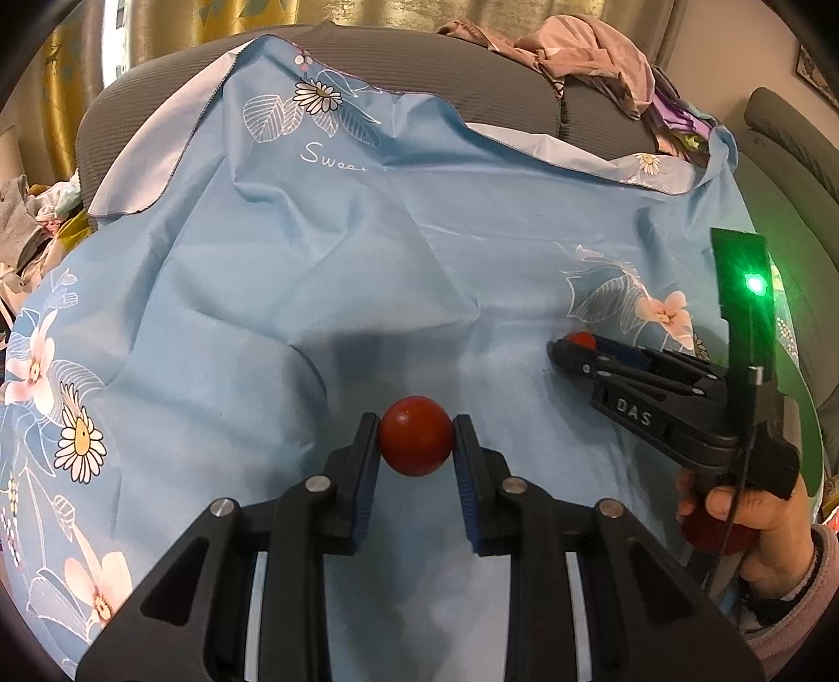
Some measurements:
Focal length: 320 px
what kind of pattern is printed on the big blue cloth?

it has flowers and outlined leaves printed on it.

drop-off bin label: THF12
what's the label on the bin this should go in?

THF12

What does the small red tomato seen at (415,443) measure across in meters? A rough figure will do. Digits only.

0.03

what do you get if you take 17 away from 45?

45 minus 17 is 28.

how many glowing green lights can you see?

there's one glowing green light.

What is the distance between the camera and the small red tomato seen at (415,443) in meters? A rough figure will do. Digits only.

0.11

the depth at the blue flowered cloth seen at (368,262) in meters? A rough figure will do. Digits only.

0.19

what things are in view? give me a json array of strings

["round red object", "black gripper", "blue cloth", "hand", "sofa", "pile of clothes", "curtains"]

